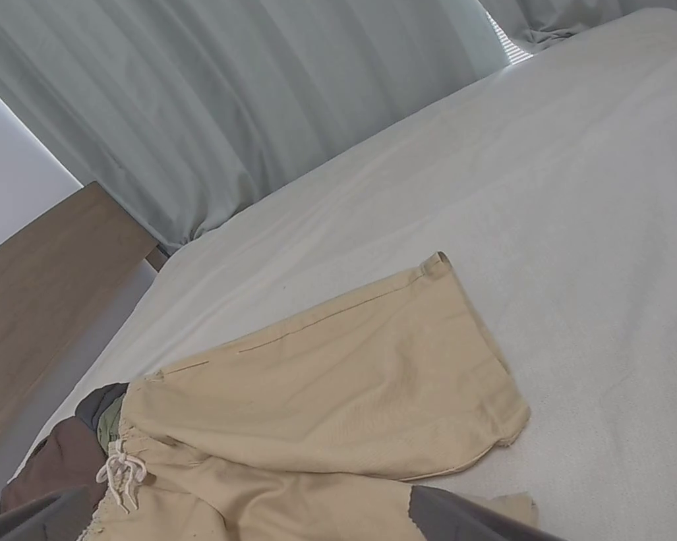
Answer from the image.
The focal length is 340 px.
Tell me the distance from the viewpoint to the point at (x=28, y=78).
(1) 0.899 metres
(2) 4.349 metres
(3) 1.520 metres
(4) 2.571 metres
1
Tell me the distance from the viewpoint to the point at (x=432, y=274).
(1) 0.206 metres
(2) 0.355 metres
2
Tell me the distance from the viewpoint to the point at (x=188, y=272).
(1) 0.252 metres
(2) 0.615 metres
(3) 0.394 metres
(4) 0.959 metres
4
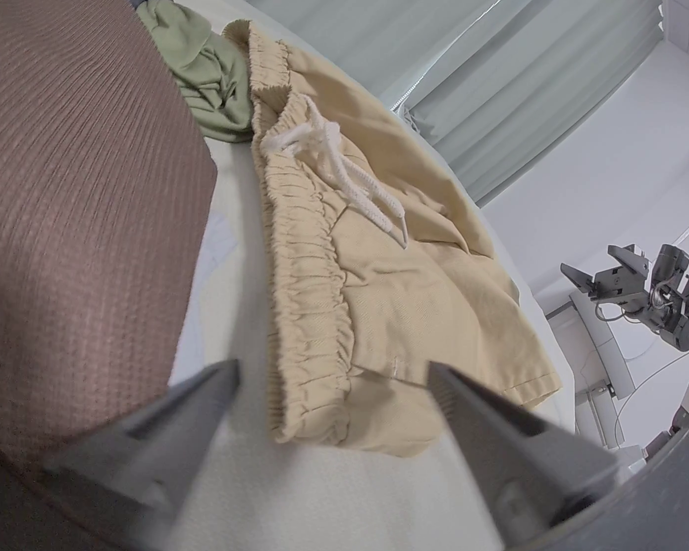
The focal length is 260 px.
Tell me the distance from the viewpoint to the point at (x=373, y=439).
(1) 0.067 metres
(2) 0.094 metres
2
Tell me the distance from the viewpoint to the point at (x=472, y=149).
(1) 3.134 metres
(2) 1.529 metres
2
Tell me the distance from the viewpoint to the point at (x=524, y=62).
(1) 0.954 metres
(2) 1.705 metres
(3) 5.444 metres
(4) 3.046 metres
1
